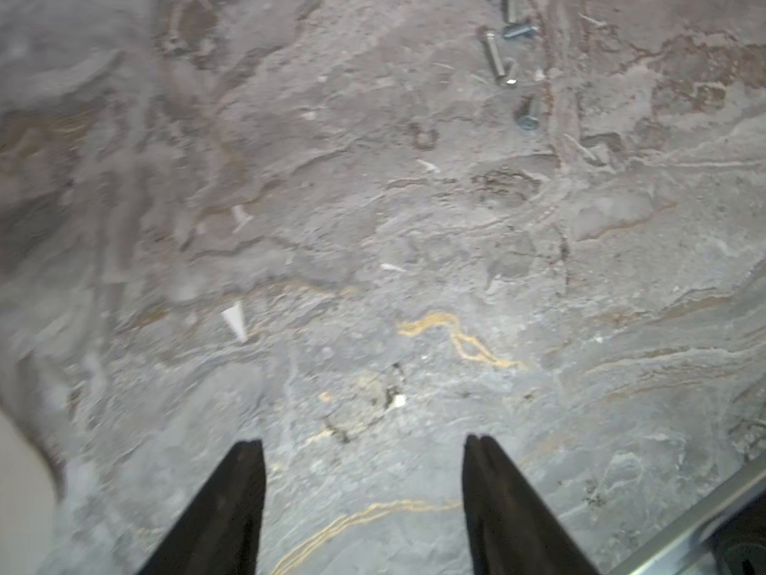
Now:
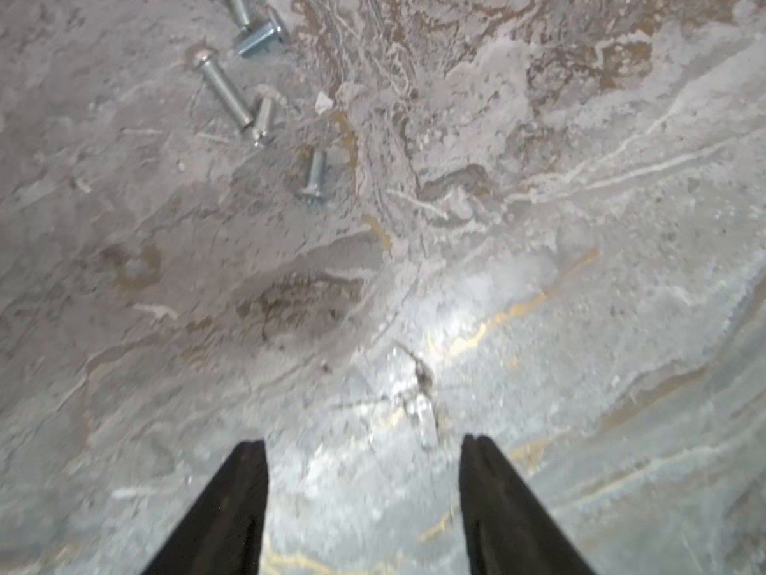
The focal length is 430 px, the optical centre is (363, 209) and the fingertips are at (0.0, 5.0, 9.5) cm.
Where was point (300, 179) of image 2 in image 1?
[519, 114]
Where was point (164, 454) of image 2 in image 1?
[414, 250]
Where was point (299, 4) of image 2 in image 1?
[537, 19]
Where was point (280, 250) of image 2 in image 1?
[500, 151]
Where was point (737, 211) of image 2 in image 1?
[764, 205]
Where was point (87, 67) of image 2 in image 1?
[424, 24]
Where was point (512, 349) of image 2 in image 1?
[618, 249]
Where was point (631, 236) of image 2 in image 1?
[698, 201]
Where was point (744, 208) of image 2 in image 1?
out of view
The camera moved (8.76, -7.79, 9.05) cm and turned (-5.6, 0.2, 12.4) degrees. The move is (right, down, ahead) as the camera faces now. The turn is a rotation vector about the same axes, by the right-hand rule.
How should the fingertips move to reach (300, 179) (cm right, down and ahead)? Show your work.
Match in image 1: (519, 114)
Lens distortion: small
With the camera's turn undone = (519, 114) rotated by (5.6, -0.2, -12.4) degrees = (493, 37)
Parallax in x = 493 - 300 = 193 px
Pixels from centre = 493 - 363 = 130 px
Depth = (focal length * move right - pixels from centre * move ahead) / parallax = (430 * 8.76 - 130 * 9.05) / 193 = (3766.8 - 1176.5) / 193 = 2590.3 / 193 = 13.4 cm
Right of the camera = (x - centre x) * depth / focal length = (300 - 363) * 13.4 / 430 = -2.0 cm
Down from the camera = (y - centre y) * depth / focal length = (179 - 209) * 13.4 / 430 = -0.9 cm
From the fingertips = (right, down, depth) - fingertips = (-2.0, -0.9, 13.4) - (0.0, 5.0, 9.5) = (-2.0, -5.9, 3.9) cm
Would closing now pinch that exact spot? no
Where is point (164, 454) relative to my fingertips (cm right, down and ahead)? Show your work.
Match in image 1: (414, 250)
Lens distortion: small
With the camera's turn undone = (414, 250) rotated by (5.6, -0.2, -12.4) degrees = (415, 196)
Parallax in y = 196 - 454 = -258 px
Pixels from centre = 196 - 209 = -13 px
Depth = (focal length * move down - pixels from centre * move ahead) / parallax = (430 * (-7.79) - (-13) * 9.05) / (-258) = (-3349.7 - (-117.65)) / (-258) = -3232.05 / (-258) = 12.5 cm
Right of the camera ≈ -5.8 cm
Down from the camera ≈ 6.7 cm
From the fingertips = (right, down, depth) - fingertips = (-5.8, 6.7, 12.5) - (0.0, 5.0, 9.5) = (-5.8, 1.7, 3.0) cm
Would closing now pinch that exact spot? no
